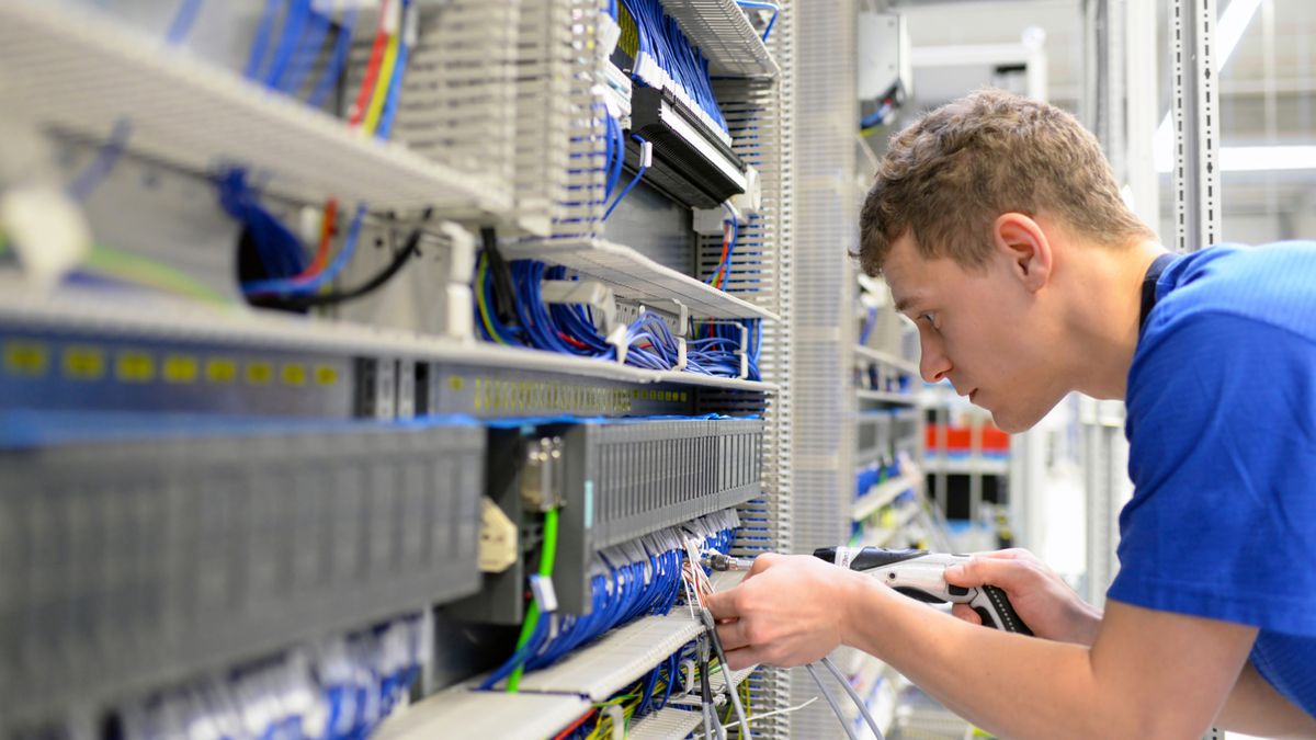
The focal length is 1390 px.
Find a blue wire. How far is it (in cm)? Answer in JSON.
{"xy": [324, 274], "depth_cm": 71.7}
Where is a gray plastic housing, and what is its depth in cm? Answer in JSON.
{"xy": [614, 496], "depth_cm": 91.7}
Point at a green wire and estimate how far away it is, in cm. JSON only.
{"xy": [534, 606], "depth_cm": 84.6}
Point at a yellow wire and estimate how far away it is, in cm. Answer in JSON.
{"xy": [382, 87], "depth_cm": 78.2}
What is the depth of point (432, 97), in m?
0.787
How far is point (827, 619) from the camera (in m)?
0.975
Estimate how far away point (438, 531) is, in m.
0.729
